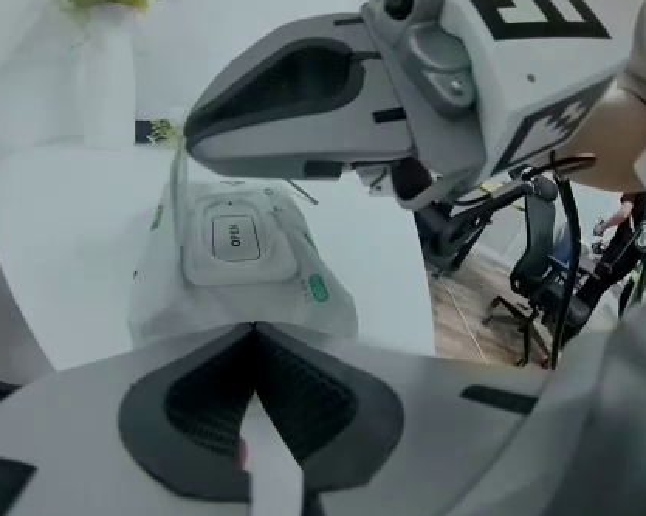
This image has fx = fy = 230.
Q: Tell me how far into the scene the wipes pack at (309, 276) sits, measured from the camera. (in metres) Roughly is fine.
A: 0.15 meters
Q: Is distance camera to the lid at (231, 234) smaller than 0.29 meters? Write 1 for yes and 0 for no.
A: 1
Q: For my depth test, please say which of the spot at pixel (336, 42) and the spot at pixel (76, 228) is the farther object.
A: the spot at pixel (76, 228)
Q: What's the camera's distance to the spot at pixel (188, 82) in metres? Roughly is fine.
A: 0.43 meters
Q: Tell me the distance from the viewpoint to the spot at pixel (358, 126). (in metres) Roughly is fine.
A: 0.09 meters
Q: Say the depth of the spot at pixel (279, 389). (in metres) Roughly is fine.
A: 0.10 meters
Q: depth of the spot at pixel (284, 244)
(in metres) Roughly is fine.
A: 0.15 meters
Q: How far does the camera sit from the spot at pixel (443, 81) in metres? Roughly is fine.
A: 0.07 meters
